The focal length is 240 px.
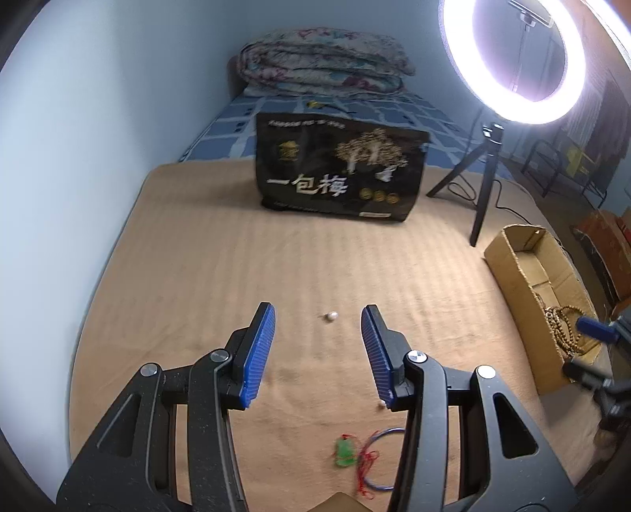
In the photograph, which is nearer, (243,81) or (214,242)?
(214,242)

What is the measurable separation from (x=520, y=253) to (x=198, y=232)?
546 mm

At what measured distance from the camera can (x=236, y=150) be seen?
51.8 cm

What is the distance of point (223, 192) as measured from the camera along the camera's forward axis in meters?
0.385

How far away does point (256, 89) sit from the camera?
81.6 centimetres

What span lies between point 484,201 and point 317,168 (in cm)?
27.3

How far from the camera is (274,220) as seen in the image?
0.349 meters

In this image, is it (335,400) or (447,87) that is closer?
(335,400)

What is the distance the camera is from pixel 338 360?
225 mm

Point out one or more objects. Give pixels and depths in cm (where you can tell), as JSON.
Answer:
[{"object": "green pendant", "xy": [345, 453], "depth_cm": 16.1}, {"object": "tan blanket", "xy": [197, 276], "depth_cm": 27.5}, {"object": "ring light", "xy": [513, 59]}, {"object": "white bead", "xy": [331, 315], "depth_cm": 25.4}, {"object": "cardboard box", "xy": [513, 276], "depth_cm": 25.3}]

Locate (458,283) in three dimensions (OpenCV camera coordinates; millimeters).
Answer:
(196, 49, 293)

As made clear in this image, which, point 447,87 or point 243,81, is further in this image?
point 447,87

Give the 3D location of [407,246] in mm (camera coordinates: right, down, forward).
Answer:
(131, -3, 333)

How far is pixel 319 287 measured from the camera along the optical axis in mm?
281

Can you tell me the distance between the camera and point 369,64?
764 mm

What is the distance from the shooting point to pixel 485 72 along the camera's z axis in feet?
0.632

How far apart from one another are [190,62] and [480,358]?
85.6cm

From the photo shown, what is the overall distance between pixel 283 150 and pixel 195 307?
0.743 feet
